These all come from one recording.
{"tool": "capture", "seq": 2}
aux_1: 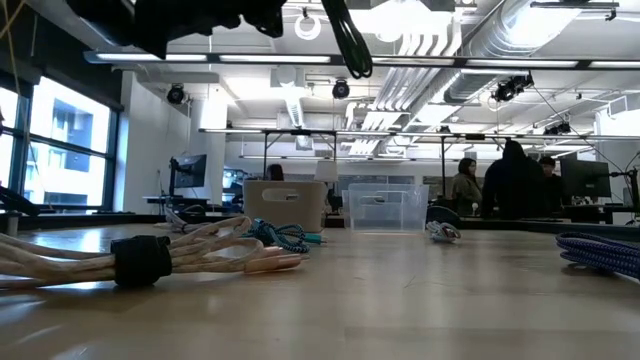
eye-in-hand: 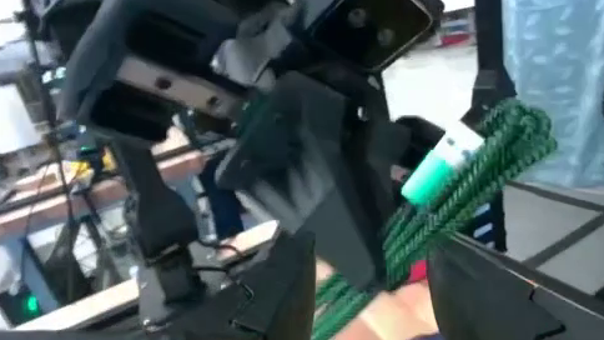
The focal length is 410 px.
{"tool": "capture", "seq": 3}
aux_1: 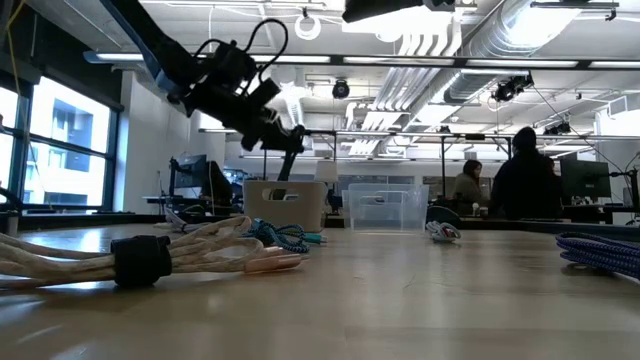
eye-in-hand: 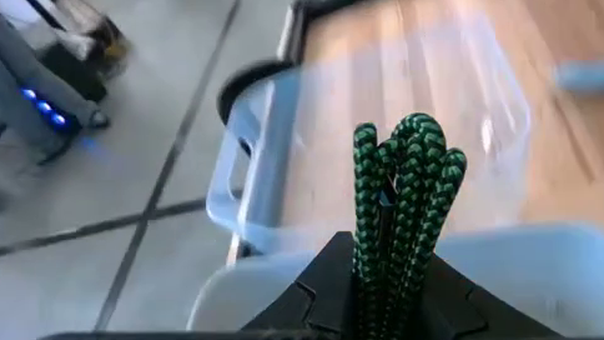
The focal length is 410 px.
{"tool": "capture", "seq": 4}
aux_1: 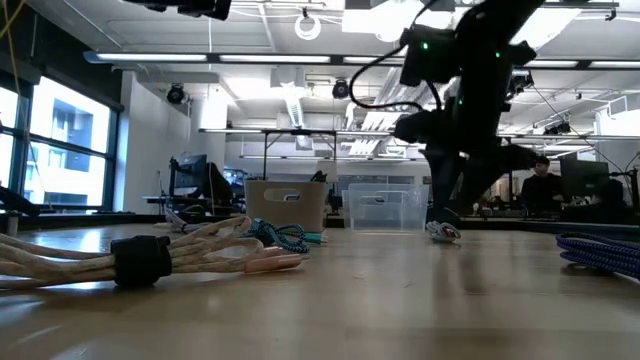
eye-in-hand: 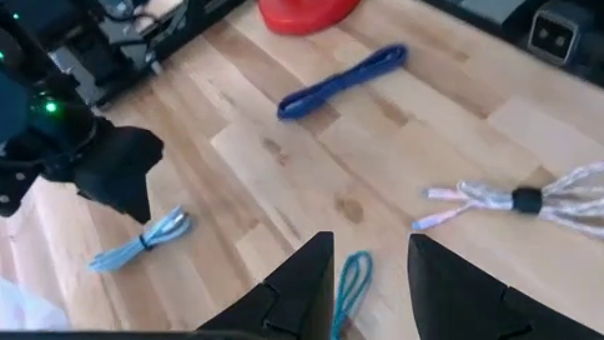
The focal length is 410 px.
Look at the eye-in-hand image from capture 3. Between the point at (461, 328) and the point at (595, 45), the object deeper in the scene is the point at (595, 45).
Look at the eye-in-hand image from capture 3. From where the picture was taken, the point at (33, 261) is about 89.2 inches away.
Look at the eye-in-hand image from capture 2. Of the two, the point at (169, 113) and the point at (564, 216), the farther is the point at (564, 216).
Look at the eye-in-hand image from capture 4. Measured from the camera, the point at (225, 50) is 23.5 inches away.
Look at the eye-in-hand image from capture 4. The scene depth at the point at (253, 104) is 20.2 inches.
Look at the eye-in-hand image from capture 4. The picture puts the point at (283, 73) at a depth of 20.7 inches.
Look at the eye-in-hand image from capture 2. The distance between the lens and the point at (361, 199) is 6.4 inches.
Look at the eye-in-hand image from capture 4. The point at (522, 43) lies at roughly 16.3 inches from the camera.
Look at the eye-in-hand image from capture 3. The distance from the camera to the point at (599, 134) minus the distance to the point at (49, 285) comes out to -70.5 inches.
